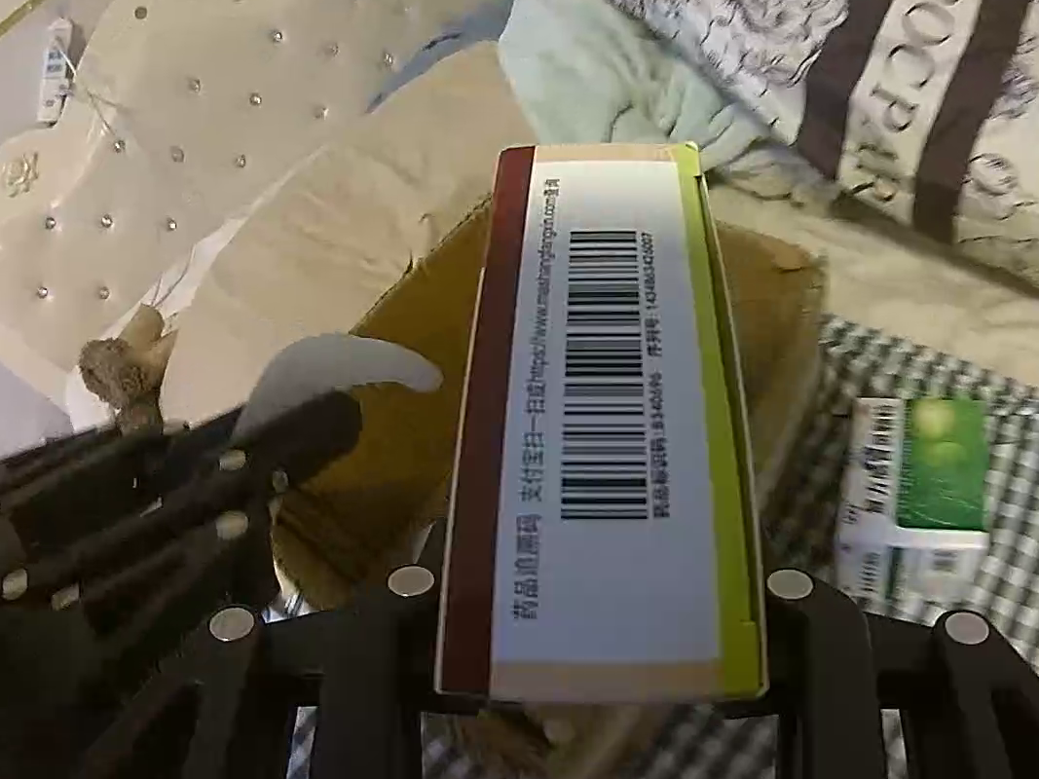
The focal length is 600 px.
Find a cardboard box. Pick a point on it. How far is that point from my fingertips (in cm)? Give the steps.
Where the fingertips would meet: pixel (605, 479), depth ≈ 12.9 cm
Cardboard box: pixel (602, 568), depth ≈ 7.9 cm
Forward = object depth - fingertip depth = 7.9 - 12.9 = -5.0 cm
Right of the fingertips ≈ -0.1 cm
Down from the fingertips ≈ -0.1 cm
Distance = √(forward² + right² + down²) = √((-5.0)² + (-0.1)² + (-0.1)²) = 5.0 cm
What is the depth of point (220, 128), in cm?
88.7
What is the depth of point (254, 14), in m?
0.878
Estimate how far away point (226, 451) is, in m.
0.126
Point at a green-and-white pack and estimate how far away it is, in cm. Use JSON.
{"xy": [910, 514], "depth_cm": 25.1}
